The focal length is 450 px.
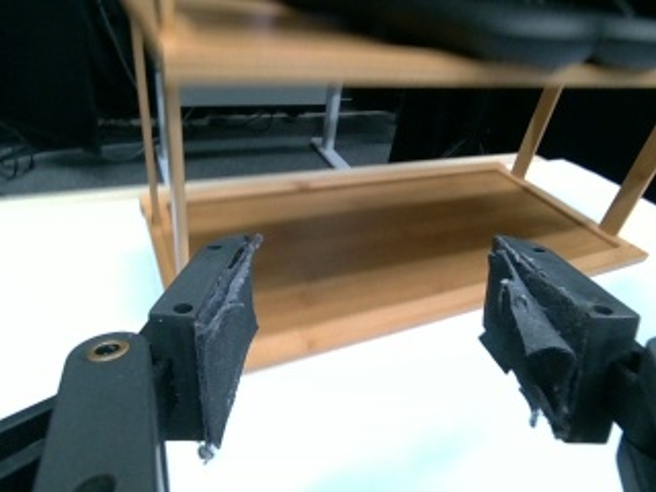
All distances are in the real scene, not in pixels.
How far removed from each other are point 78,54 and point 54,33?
0.334 ft

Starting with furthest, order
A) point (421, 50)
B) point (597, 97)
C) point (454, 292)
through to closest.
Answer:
point (597, 97) > point (454, 292) > point (421, 50)

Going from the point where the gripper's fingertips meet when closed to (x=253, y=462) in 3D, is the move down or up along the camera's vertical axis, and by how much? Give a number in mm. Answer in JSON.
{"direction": "down", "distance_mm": 107}

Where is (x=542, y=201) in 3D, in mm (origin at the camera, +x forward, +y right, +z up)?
(534, 260, 53)

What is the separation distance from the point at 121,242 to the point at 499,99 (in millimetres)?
1548

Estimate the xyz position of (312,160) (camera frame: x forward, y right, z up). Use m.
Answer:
(2.118, -0.072, 0.404)

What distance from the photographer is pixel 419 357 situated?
0.310 metres

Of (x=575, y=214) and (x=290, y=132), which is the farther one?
(x=290, y=132)

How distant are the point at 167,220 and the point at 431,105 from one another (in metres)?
1.503

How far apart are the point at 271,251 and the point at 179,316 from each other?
312mm

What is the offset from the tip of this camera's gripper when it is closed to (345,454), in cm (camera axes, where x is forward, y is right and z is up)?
(13.1, -0.1, -10.7)

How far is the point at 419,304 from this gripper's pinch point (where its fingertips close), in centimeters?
24.0

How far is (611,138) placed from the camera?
1.249 meters

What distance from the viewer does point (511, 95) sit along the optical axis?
5.120 ft

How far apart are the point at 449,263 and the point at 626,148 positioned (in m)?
1.129

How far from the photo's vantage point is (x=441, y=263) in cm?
39.9

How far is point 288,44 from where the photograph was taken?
202mm

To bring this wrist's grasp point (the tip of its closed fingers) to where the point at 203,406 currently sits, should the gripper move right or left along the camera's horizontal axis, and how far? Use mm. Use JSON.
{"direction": "left", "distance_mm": 32}

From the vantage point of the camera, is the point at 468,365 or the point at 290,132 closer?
the point at 468,365

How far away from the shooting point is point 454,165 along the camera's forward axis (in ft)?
1.955

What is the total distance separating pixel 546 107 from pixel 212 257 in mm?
546

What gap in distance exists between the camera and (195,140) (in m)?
2.125

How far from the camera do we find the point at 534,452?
26.0cm

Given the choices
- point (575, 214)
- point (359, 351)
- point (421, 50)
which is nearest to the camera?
point (421, 50)

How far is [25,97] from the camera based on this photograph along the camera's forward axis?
1644 millimetres

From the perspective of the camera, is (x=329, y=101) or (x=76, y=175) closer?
(x=76, y=175)

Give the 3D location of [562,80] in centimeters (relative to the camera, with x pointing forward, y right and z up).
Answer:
(24.9, 13.3, 9.4)
